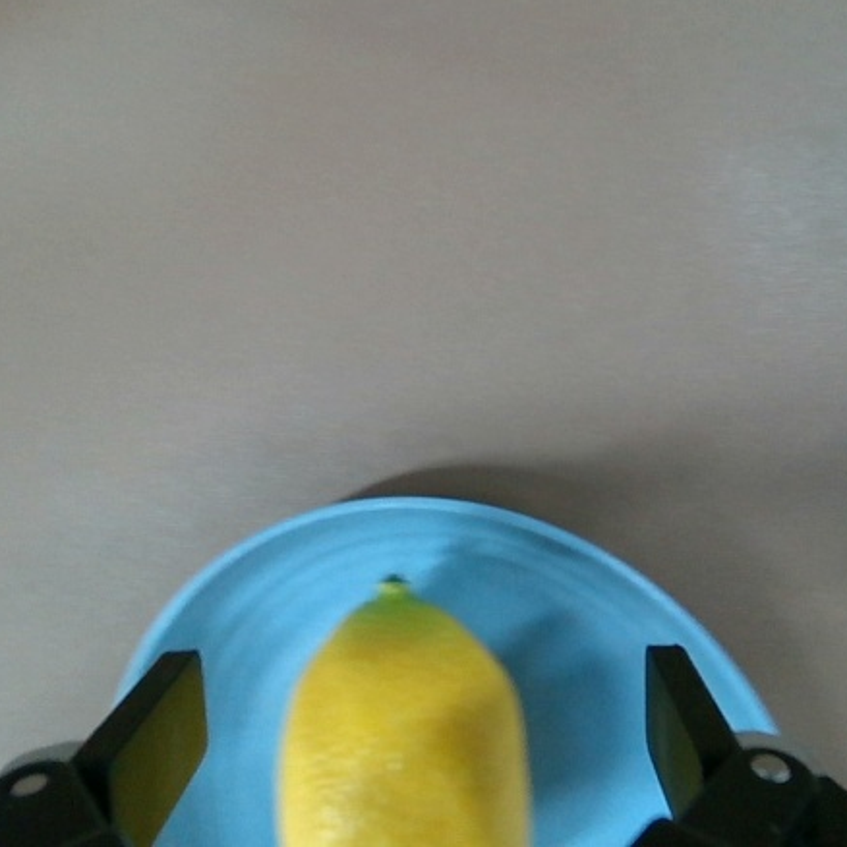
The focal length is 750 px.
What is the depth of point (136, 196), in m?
0.229
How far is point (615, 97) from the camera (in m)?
0.197
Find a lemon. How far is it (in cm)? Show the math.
Location: (405, 741)
Edges: (289, 713), (521, 713)
Size in pixels = 521 − 289 = 232 px
Real size ≈ 5.3 cm
Distance from the camera = focal length × real size ÷ size in pixels = 750 × 5.3 ÷ 232 = 17.1 cm
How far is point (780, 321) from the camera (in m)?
0.191
